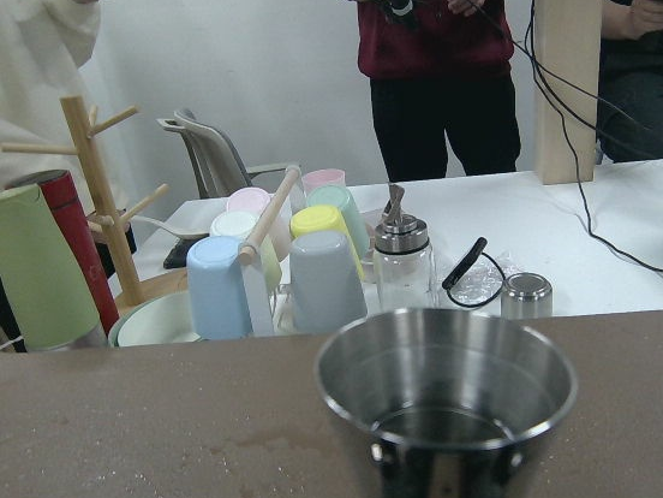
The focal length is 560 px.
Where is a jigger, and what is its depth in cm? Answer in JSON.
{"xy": [447, 401], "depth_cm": 23.8}
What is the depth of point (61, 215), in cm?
57.1
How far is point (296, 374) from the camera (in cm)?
43.6
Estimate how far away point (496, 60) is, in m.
1.253
